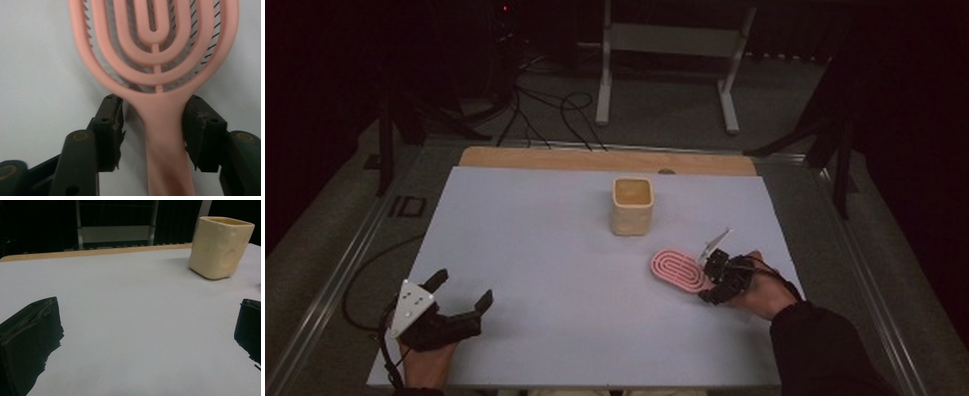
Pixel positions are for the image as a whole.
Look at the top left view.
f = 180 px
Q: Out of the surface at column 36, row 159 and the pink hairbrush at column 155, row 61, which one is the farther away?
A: the surface at column 36, row 159
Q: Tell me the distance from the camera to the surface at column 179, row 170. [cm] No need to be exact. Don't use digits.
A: eight centimetres
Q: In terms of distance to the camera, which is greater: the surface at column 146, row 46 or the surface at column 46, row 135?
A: the surface at column 46, row 135
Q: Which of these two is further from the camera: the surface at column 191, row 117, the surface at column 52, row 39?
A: the surface at column 52, row 39
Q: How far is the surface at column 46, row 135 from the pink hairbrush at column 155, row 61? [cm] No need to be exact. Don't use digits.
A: nine centimetres
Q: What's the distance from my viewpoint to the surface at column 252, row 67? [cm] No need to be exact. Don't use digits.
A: eleven centimetres
